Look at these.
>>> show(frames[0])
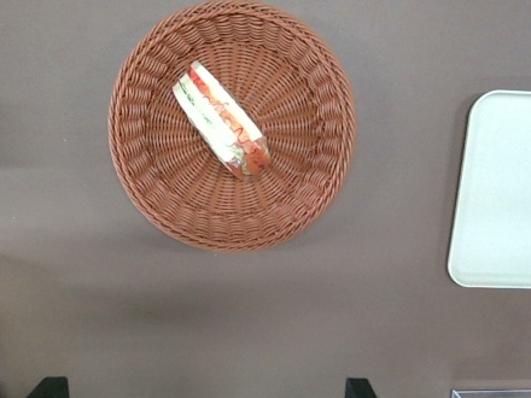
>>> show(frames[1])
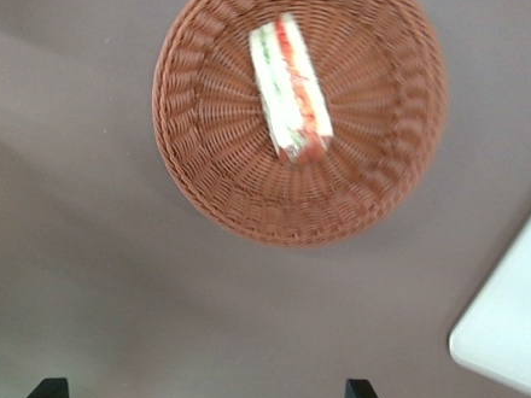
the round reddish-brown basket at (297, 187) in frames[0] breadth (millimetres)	292
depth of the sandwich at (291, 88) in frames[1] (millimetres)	431
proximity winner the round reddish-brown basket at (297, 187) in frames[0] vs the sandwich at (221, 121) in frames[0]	sandwich
